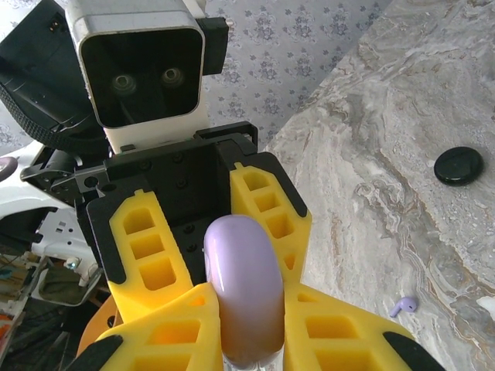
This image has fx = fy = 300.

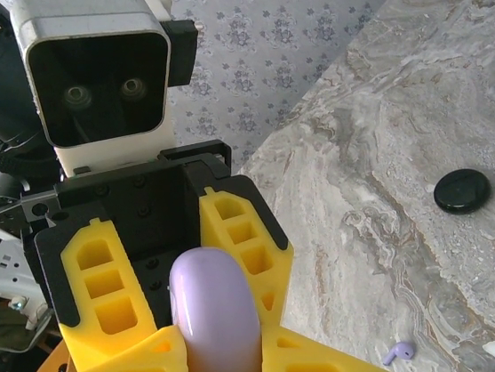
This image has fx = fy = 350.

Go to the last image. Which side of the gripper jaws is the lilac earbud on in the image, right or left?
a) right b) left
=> a) right
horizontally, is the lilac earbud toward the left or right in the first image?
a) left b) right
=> b) right
